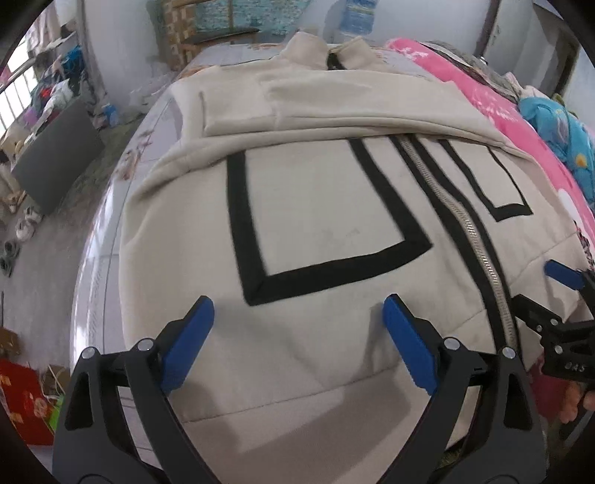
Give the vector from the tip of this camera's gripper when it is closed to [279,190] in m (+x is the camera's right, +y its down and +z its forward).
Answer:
(-0.014, -0.067, 0.025)

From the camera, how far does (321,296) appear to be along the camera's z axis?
0.118m

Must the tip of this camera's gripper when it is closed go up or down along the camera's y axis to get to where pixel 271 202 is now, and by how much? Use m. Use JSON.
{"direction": "up", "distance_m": 0.057}

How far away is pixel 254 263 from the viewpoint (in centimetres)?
12.6

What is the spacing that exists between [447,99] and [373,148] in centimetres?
24.2

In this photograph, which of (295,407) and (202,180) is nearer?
(295,407)

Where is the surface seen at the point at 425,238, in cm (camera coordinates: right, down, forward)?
(8.6, 0.1, 13.8)

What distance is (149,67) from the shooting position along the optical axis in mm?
1059

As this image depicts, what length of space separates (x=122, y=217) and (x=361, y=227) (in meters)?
0.183

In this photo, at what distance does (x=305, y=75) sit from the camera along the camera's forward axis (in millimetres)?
246

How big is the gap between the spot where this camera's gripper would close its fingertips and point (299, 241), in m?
0.033

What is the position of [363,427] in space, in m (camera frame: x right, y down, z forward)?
(0.032, 0.096, 0.082)

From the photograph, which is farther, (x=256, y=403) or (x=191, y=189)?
(x=191, y=189)

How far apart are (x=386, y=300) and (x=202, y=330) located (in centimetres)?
9.2

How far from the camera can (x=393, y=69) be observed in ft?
1.090

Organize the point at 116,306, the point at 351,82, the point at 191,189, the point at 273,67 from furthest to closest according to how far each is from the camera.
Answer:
the point at 273,67
the point at 351,82
the point at 191,189
the point at 116,306

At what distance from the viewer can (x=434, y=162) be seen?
19.1 centimetres

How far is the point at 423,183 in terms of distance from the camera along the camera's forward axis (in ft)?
0.567

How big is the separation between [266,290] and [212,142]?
12.8 cm

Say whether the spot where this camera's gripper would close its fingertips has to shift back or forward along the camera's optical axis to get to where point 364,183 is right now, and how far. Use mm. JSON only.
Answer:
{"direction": "forward", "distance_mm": 34}

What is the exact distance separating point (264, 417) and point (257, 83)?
0.951ft

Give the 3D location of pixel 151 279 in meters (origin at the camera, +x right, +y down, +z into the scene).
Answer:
(-0.087, 0.025, 0.113)

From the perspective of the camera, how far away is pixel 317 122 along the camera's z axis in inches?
7.24

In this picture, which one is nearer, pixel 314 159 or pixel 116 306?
pixel 116 306

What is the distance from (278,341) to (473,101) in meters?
0.593

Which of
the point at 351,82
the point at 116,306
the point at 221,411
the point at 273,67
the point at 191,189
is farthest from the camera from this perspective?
the point at 273,67

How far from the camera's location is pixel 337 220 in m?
0.146
